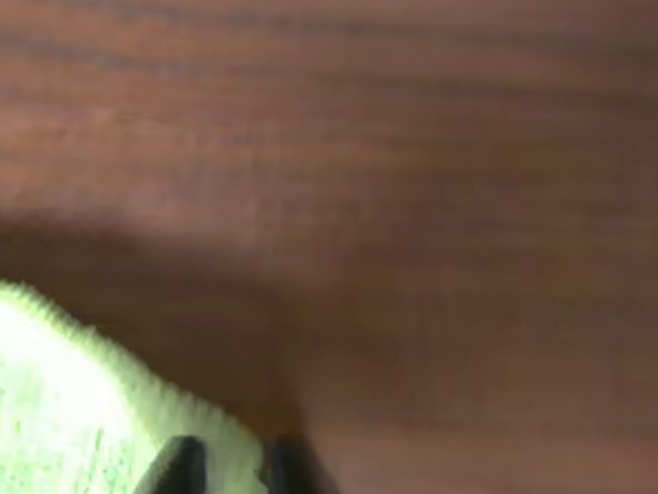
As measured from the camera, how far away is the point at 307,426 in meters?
0.143

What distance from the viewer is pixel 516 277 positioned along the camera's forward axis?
148 millimetres

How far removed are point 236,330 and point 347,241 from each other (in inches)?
1.12

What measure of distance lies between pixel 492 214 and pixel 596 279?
0.023 metres

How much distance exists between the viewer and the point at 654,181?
0.496 feet

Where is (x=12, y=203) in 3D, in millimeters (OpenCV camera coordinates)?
(-67, -9, 144)

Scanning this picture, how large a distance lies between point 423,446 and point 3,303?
3.39 inches

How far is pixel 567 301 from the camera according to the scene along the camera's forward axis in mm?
148

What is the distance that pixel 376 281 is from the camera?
0.146 meters

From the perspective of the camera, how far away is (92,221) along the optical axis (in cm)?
14.5

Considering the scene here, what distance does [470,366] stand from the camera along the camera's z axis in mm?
146

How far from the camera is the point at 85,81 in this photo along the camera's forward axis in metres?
0.148

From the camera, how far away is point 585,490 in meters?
0.144

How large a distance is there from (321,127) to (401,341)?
46 mm

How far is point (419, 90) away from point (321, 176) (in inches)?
1.06

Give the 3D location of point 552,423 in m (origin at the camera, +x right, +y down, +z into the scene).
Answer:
(0.042, 0.034, 0.145)

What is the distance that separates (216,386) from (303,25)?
7.7 cm

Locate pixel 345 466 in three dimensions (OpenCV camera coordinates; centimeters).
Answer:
(0.3, 4.2, 14.2)
